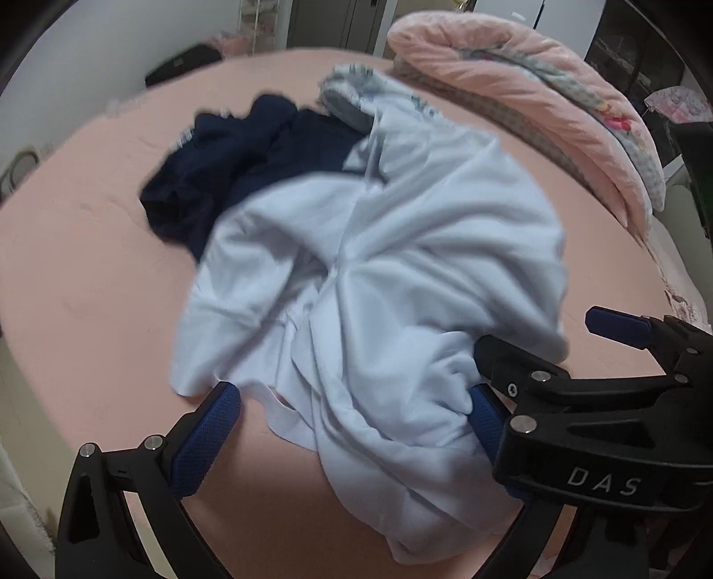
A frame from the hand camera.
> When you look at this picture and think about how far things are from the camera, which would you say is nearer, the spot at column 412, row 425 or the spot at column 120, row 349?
The spot at column 412, row 425
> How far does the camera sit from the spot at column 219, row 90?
Approx. 358 millimetres
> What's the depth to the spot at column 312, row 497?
Approx. 120 millimetres
